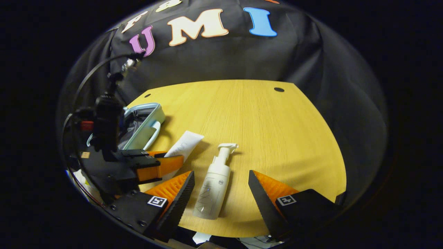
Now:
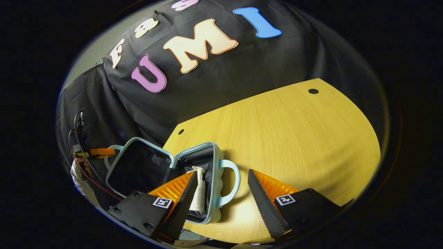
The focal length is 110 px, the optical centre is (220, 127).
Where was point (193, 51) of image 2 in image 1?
[188, 30]
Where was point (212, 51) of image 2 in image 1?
[203, 34]
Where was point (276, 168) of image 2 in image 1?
[205, 136]
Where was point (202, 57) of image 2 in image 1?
[192, 36]
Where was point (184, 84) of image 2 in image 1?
[166, 55]
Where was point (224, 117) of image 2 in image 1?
[186, 90]
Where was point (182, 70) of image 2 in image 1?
[171, 43]
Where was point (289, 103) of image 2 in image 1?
[249, 91]
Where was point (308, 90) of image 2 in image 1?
[274, 88]
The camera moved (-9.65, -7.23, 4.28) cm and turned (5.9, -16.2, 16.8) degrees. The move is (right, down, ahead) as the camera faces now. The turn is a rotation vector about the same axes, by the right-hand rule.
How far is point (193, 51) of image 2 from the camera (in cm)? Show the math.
Same point in image 1: (188, 30)
Lens distortion: too large to triangulate
Estimated depth ≈ 44.1 cm
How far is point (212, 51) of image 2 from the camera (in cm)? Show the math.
Same point in image 1: (203, 34)
Lens distortion: too large to triangulate
Estimated depth ≈ 43.6 cm
